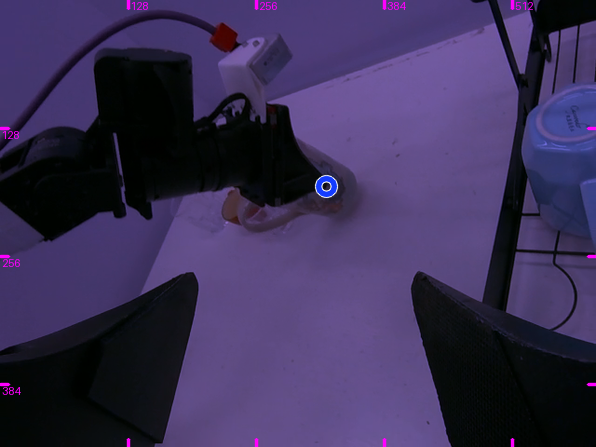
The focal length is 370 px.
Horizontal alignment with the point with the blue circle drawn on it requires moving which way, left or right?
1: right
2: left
1

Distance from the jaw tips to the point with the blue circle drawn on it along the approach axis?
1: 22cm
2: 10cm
1

